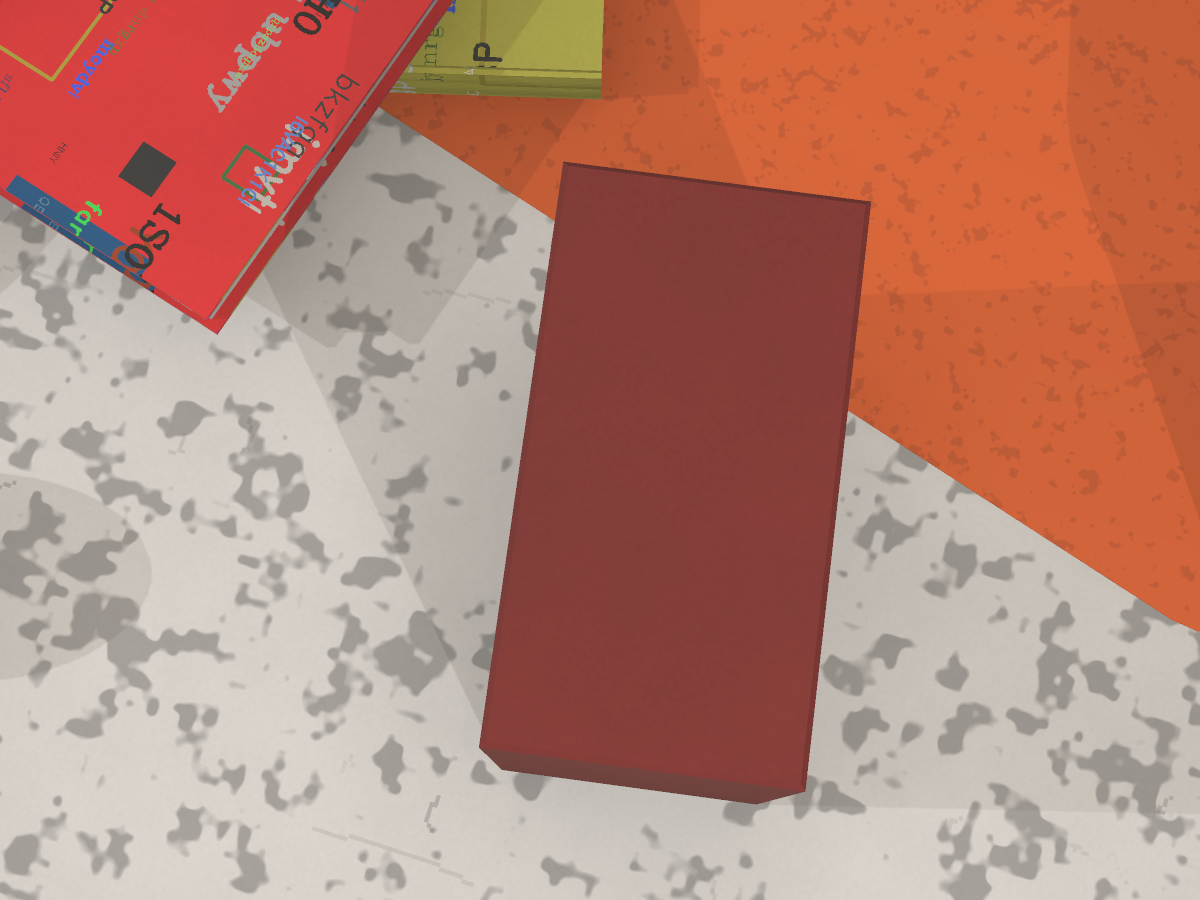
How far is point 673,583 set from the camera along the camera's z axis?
0.835 feet

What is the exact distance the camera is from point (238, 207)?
12.59 inches

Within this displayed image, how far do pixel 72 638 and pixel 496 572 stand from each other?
0.070m

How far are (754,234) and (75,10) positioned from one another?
0.428 feet

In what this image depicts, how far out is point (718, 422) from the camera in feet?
0.849

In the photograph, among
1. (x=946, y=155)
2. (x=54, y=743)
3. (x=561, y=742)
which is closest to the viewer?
(x=561, y=742)

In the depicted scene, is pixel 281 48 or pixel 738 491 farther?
pixel 281 48

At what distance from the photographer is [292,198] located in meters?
0.320

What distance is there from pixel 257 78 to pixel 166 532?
76mm

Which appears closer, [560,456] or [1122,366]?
[560,456]

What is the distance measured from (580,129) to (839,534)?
0.083 metres

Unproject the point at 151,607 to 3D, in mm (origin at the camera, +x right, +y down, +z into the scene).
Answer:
(-74, 26, 328)

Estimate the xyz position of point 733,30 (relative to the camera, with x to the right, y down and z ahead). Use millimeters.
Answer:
(23, -73, 348)

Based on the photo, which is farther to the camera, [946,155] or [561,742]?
[946,155]

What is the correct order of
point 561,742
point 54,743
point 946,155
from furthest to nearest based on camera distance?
point 946,155, point 54,743, point 561,742

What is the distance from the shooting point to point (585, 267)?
263 millimetres

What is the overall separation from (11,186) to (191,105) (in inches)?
1.24

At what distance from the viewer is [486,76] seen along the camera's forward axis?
337 mm

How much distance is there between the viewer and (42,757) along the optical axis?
1.059 feet

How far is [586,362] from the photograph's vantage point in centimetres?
26.0

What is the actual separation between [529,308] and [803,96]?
0.061 metres

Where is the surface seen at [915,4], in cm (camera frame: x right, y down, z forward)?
(5.5, -7.8, 34.9)

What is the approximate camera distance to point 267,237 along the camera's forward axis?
1.073 ft
